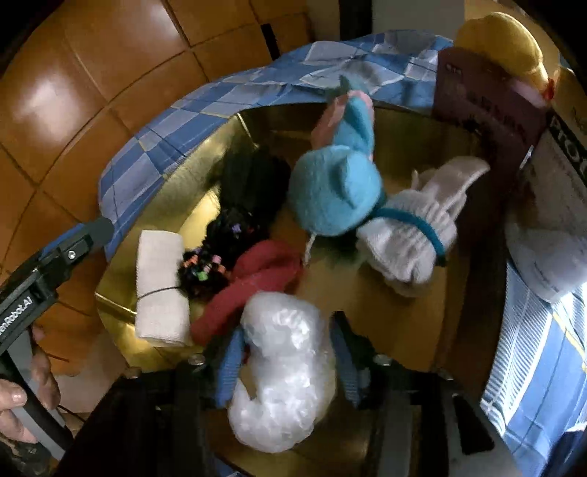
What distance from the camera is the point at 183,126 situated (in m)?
0.40

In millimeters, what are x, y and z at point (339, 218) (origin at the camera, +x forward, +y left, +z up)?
(124, -29, 21)

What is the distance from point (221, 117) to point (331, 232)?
0.37 meters

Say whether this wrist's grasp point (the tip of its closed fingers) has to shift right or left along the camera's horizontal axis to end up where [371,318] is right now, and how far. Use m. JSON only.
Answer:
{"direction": "right", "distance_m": 0.053}

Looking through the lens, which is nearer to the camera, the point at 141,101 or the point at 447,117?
the point at 447,117

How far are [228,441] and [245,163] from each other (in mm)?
239

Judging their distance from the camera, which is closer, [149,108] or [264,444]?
[264,444]

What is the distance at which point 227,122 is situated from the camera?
0.23m

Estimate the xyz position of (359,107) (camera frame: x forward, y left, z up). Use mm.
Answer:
(113, -44, 92)

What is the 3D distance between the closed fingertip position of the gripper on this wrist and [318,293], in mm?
34

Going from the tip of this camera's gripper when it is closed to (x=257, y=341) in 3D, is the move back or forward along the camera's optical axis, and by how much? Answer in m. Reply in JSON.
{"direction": "back", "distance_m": 0.033}

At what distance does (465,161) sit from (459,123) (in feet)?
0.20

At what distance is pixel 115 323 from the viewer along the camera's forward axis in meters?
0.15

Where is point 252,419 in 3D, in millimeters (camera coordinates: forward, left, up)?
(79, 16, -71)

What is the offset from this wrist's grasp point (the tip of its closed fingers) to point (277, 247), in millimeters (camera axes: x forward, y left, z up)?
(22, 9, 42)

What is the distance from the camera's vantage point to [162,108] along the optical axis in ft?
2.09

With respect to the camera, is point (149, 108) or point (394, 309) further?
point (149, 108)

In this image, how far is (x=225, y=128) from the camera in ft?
0.76

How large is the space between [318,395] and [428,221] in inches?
4.19

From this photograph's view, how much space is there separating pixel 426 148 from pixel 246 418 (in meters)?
0.25

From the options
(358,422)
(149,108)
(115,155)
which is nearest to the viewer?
(358,422)

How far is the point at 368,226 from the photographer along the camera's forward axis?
0.411 ft

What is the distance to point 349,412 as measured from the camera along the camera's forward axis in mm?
111

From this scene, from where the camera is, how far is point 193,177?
224 mm

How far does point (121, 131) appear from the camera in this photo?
558 millimetres

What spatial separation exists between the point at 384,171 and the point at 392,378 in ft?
0.60

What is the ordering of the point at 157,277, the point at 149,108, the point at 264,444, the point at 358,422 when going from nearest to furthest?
the point at 264,444 → the point at 358,422 → the point at 157,277 → the point at 149,108
